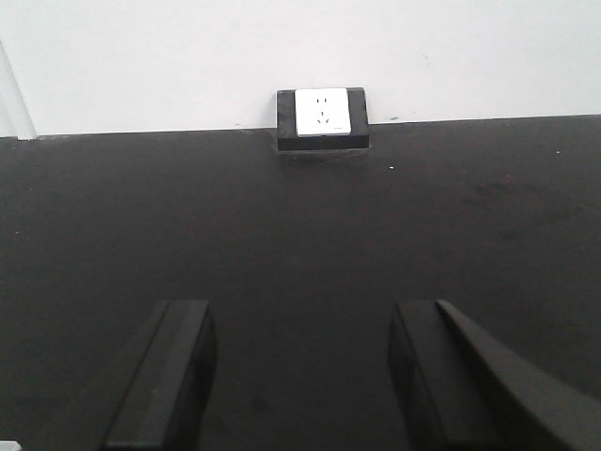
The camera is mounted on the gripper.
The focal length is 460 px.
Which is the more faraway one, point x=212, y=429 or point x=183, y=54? point x=183, y=54
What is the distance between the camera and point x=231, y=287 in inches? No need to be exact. 20
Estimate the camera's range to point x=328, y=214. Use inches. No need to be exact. 24
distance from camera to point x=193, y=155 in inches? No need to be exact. 29
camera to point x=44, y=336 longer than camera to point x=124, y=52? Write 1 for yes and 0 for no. 0
